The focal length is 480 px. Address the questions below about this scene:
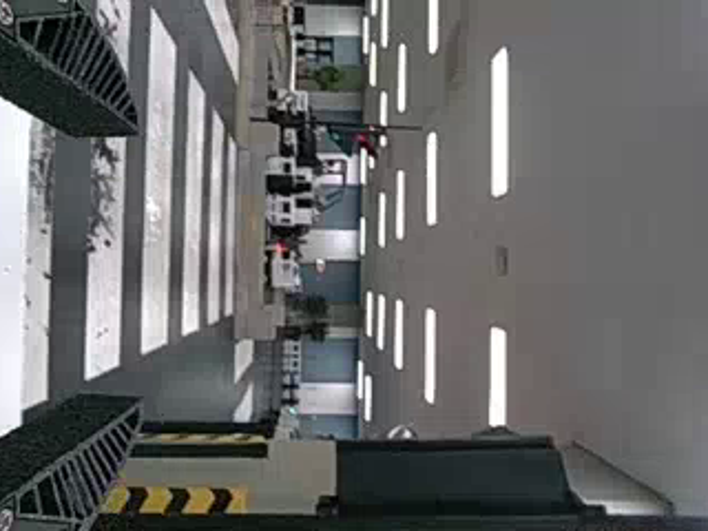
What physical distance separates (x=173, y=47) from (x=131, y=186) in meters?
1.383

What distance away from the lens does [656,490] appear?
2326 mm

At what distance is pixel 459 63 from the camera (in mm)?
5492

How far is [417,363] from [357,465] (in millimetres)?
5935

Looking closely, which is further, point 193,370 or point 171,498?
point 193,370

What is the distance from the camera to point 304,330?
14148 mm

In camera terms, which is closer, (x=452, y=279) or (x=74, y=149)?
(x=74, y=149)

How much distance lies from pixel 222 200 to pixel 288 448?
11.167 ft

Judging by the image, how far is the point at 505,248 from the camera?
4.118 metres

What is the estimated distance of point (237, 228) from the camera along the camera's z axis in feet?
21.402

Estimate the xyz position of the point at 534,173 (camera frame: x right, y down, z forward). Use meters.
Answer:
(1.321, -0.678, 3.632)

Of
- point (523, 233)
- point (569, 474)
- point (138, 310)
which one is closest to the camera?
point (569, 474)

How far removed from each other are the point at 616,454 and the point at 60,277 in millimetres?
2860

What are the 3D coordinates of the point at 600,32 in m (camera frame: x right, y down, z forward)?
(1.417, -1.348, 2.852)

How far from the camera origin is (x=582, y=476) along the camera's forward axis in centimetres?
246.9

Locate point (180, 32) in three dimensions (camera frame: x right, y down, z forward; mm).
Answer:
(-1352, -1820, 3626)

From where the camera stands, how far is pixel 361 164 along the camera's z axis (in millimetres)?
14065

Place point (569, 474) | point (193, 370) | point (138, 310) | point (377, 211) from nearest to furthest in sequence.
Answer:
point (569, 474)
point (138, 310)
point (193, 370)
point (377, 211)

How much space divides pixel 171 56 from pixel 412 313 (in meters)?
5.384

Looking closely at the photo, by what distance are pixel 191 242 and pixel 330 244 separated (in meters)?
10.415

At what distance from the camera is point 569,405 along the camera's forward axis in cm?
307.2

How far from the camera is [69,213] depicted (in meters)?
2.032

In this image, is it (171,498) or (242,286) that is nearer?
(171,498)
